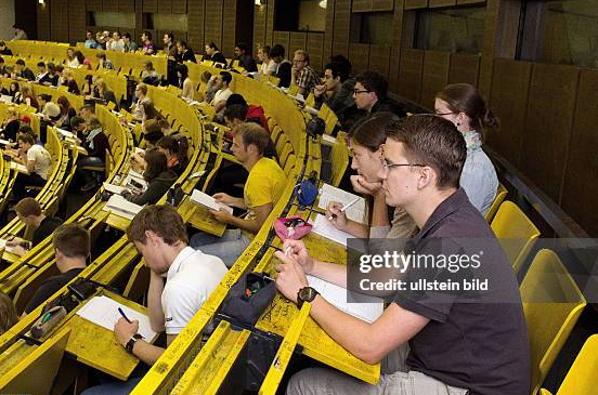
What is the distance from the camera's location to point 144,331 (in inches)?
104

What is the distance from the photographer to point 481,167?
278 centimetres

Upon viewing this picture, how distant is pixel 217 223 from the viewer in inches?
151

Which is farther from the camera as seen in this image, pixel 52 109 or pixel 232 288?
pixel 52 109

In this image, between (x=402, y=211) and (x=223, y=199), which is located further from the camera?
(x=223, y=199)

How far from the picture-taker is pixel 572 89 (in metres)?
4.29

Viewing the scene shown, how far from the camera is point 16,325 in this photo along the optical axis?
2678 millimetres

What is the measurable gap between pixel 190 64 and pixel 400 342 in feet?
35.3

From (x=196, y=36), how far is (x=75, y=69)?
5800 millimetres

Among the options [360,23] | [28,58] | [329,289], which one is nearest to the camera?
[329,289]

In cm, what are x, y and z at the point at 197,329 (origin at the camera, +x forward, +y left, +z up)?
(180, 29, -38)

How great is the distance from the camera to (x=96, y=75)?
1176 cm

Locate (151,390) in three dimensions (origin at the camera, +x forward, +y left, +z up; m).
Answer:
(1.48, 0.35, -0.46)

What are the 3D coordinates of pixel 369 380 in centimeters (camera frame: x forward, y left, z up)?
(171, -19, -50)

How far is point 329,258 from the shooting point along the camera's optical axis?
258 cm

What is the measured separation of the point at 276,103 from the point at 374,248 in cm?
486

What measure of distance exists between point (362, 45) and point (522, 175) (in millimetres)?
6444

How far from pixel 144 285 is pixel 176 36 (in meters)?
16.4

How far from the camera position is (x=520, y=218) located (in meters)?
2.55

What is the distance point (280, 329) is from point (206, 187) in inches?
112

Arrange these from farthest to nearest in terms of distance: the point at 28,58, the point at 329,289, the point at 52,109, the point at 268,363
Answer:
the point at 28,58
the point at 52,109
the point at 329,289
the point at 268,363

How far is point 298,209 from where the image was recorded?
10.6ft
